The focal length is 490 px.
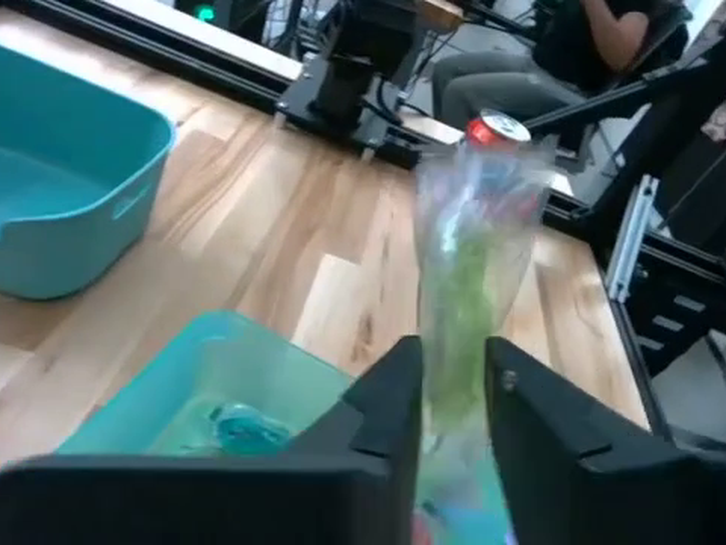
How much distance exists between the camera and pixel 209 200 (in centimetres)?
44.2

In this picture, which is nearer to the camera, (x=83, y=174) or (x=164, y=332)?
(x=164, y=332)

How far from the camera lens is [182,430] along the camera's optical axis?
28.4 cm

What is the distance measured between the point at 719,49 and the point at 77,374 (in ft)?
2.003

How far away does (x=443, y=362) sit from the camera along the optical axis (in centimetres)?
11.3

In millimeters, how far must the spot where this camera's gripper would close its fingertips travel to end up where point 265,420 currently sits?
218

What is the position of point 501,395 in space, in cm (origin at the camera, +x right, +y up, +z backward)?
(2.4, -2.1, -8.2)

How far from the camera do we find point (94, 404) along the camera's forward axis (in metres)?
0.283

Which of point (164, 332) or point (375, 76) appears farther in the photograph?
point (375, 76)

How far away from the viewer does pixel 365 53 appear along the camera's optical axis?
0.521m

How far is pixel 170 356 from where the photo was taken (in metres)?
0.276

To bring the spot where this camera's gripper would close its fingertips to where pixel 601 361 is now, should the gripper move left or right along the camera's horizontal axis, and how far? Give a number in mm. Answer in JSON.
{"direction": "right", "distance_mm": 208}

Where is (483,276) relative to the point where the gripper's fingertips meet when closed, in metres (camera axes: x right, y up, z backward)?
(0.007, 0.019, -0.007)

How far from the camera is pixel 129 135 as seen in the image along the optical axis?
1.236 ft

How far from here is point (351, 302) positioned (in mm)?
405

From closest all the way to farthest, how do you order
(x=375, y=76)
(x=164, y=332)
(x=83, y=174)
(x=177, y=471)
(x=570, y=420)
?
1. (x=177, y=471)
2. (x=570, y=420)
3. (x=164, y=332)
4. (x=83, y=174)
5. (x=375, y=76)

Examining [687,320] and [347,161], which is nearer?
[347,161]

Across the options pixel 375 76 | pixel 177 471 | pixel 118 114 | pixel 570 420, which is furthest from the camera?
pixel 375 76

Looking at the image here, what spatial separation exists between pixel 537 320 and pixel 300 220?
247mm

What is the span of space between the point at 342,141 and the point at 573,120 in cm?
26.4

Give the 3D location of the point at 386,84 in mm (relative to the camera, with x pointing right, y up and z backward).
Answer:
(31, 237, -619)

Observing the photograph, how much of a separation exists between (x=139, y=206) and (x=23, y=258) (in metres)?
0.080

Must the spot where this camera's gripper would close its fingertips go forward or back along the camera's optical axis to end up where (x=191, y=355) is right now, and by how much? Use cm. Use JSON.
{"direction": "forward", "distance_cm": 17.7}

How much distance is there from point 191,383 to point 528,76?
1952 mm

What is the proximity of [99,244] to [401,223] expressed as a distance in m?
0.285

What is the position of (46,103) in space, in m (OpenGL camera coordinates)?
(-0.228, 0.122, -0.378)

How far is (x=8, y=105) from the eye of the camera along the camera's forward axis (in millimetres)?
384
